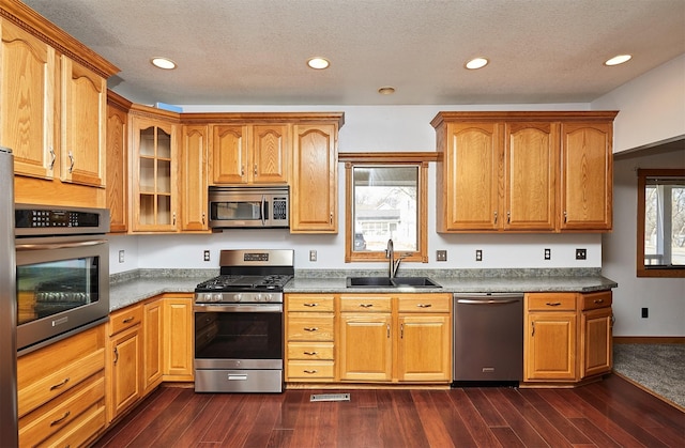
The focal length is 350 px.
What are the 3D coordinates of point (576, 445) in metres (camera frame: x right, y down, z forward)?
(1.45, 1.38, 2.19)

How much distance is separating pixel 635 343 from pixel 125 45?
5.63m

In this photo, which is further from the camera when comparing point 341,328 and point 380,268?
point 380,268

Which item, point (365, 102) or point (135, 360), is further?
point (365, 102)

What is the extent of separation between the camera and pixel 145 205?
3.05 m

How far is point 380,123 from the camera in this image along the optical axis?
3.49m

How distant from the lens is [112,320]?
229 centimetres

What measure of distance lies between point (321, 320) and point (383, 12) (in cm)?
223

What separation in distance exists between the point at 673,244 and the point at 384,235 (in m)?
3.48

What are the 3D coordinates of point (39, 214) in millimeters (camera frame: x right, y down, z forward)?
(-1455, -46, 1688)

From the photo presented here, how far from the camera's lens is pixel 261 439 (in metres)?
2.24

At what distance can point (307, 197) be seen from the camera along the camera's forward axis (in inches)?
124

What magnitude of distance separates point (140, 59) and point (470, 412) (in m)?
3.53

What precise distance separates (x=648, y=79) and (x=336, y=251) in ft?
9.74

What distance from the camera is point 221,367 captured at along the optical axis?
2857 millimetres

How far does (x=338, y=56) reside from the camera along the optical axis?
2.48 meters

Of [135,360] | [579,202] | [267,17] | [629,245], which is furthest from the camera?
[629,245]

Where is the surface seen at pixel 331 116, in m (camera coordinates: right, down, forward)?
(-0.10, -0.95, 3.10)

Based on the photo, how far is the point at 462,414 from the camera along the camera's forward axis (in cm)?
255

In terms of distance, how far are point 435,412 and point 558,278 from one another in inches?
71.5

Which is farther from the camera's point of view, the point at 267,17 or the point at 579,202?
the point at 579,202

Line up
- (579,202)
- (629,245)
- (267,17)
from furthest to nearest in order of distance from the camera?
(629,245)
(579,202)
(267,17)

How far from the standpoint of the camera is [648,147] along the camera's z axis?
2.89 meters
